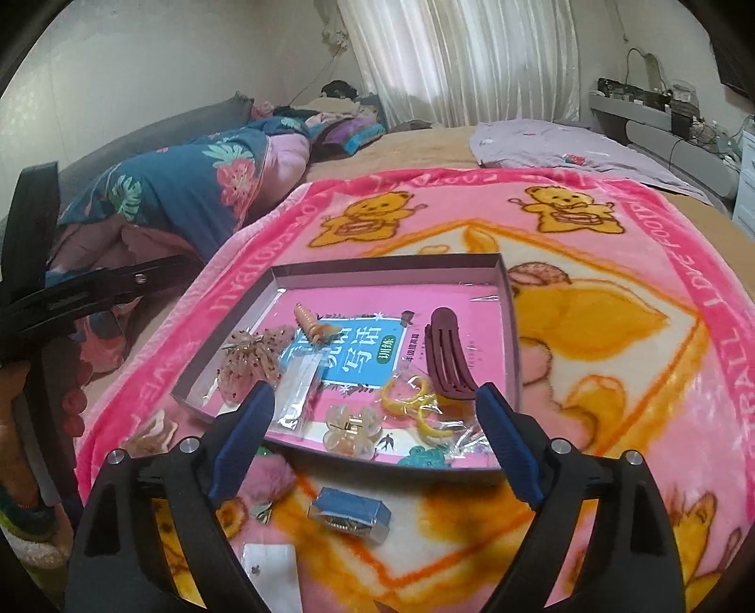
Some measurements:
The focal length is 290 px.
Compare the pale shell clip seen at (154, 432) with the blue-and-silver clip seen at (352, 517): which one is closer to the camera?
the blue-and-silver clip

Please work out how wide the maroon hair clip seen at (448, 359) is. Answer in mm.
31 millimetres

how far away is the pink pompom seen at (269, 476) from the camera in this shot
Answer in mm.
163 millimetres

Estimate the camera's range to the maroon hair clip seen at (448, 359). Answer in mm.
223 millimetres

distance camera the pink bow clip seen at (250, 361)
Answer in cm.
26.0 centimetres

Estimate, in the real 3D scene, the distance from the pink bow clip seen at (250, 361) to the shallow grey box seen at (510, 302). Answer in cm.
24.7 centimetres

